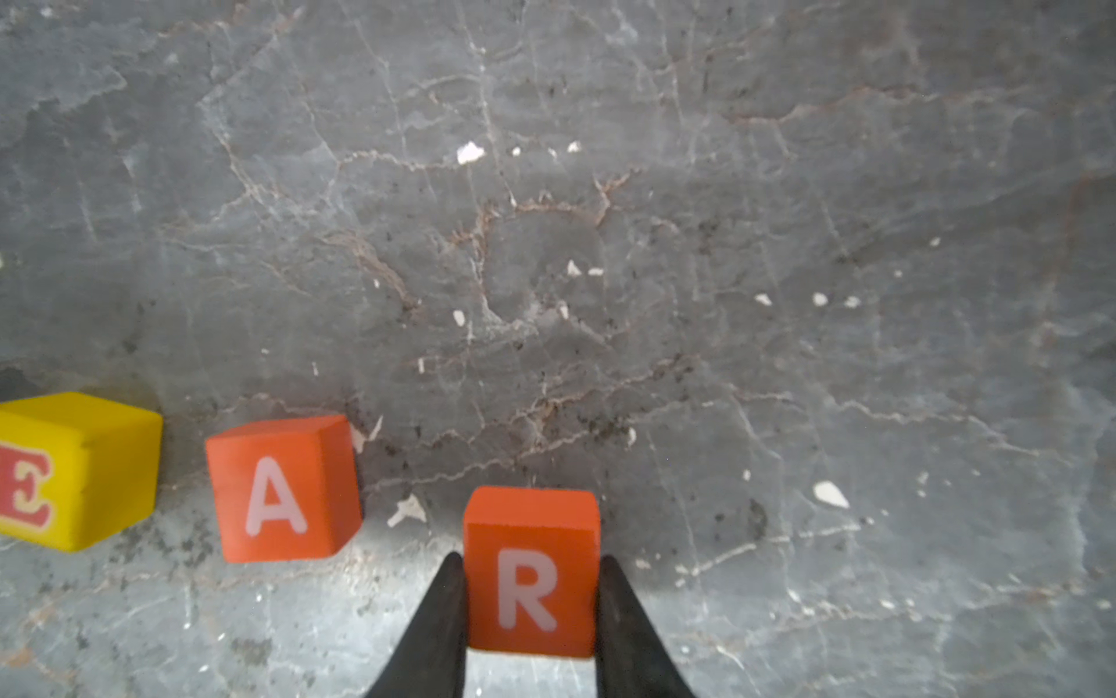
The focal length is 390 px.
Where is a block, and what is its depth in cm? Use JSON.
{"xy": [532, 531], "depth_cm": 8.1}
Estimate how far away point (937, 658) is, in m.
0.10
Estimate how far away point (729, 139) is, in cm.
9.3
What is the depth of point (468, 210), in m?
0.10
